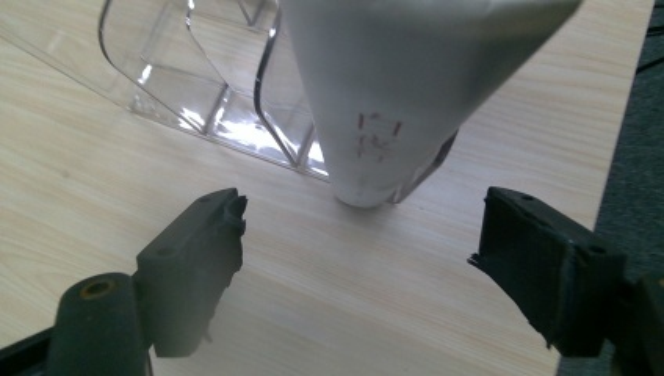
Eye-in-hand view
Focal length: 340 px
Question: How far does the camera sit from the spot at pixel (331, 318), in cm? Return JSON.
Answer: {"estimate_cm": 24.1}

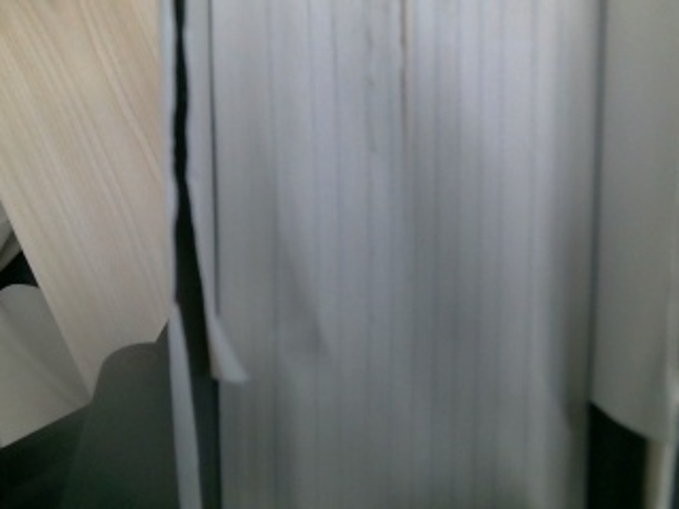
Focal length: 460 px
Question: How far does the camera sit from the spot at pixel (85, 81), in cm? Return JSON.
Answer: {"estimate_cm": 23.5}

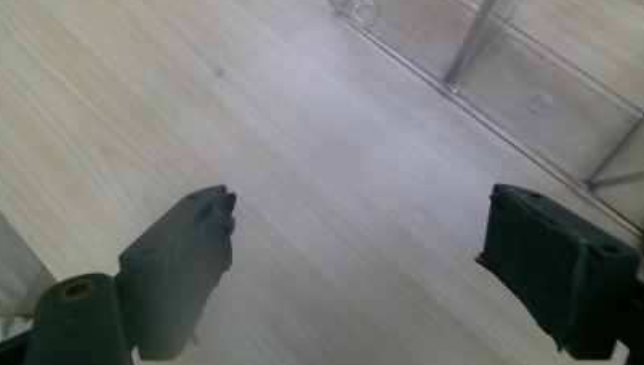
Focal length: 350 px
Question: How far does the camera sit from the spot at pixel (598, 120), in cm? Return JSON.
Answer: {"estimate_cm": 16.3}

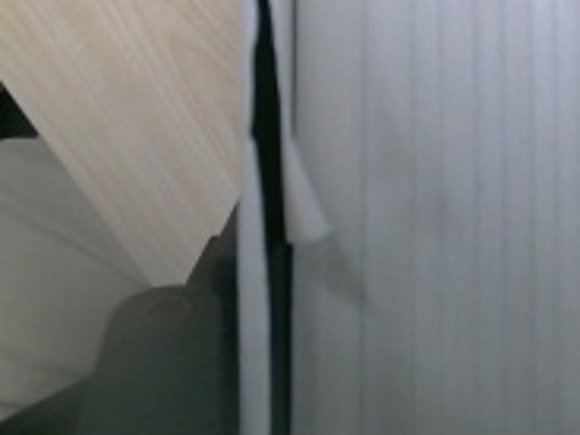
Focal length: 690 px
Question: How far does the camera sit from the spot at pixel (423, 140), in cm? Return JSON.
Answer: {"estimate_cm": 6.5}

